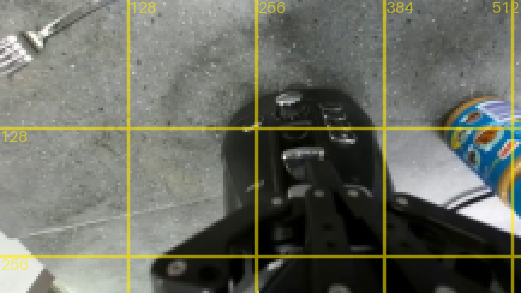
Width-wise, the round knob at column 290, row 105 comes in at 1 inch.
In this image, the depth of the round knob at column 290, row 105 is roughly 10 inches.
